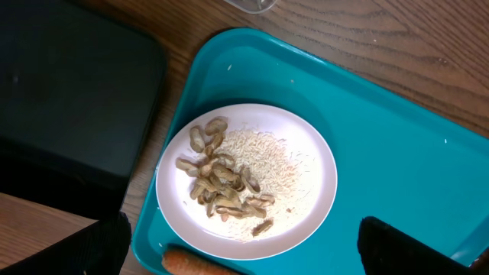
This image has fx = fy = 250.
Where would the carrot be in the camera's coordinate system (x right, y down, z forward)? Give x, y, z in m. (-0.075, 0.149, 0.293)
